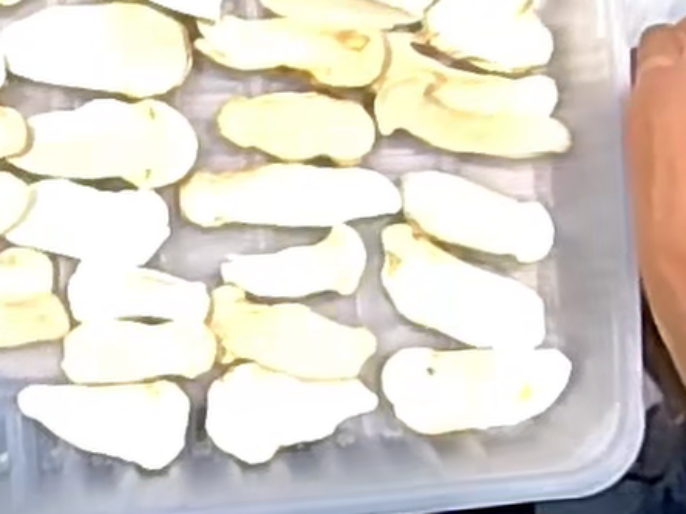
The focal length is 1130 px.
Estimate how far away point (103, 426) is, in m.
0.280
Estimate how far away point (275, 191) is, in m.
0.285
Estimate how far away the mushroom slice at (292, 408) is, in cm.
29.0
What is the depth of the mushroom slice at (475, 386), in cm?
29.6
